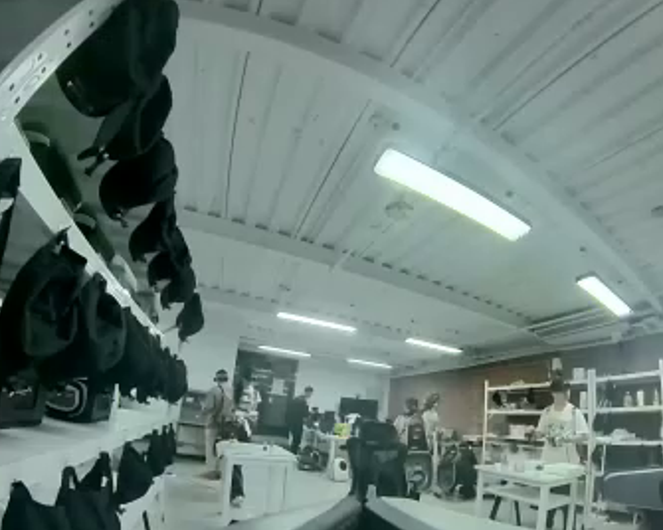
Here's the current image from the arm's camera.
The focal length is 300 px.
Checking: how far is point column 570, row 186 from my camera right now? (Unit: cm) About 187.5 cm
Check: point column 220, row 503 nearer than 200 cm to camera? No
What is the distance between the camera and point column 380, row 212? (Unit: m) About 2.623 m
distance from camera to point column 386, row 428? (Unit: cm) About 199.0 cm
